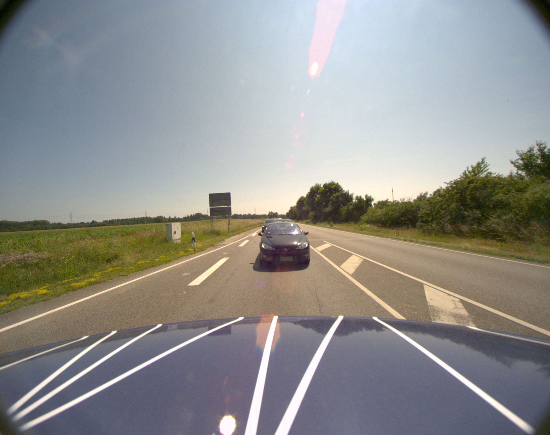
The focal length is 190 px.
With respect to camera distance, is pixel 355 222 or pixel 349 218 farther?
pixel 349 218

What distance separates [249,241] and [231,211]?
273 inches

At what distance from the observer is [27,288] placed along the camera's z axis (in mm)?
5200

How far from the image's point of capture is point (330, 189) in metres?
47.0

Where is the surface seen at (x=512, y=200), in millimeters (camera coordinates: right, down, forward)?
(13661, -1094, 11173)

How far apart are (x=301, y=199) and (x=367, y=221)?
1973 inches

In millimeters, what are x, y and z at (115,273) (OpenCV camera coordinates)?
(-5389, 1822, 6495)

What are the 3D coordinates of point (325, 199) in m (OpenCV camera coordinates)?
(11.82, -4.83, 46.52)

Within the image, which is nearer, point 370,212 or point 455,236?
point 455,236

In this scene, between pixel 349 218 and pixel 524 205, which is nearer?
pixel 524 205

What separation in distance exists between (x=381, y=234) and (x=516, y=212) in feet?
25.1

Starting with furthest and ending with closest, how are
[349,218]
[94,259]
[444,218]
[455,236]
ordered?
[349,218], [444,218], [455,236], [94,259]

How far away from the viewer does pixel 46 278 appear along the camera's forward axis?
19.5ft

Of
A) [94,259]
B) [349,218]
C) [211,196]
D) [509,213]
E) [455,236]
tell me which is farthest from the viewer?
[349,218]

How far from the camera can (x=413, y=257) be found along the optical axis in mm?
7575

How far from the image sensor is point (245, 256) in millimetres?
8794

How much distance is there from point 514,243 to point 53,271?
19.4m

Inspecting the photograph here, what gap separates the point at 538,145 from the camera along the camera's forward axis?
13205 mm

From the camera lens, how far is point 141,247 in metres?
10.7

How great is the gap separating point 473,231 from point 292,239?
43.8 ft

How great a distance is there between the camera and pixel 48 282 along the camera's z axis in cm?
588

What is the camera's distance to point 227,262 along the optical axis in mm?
7687

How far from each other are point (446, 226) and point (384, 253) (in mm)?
8980
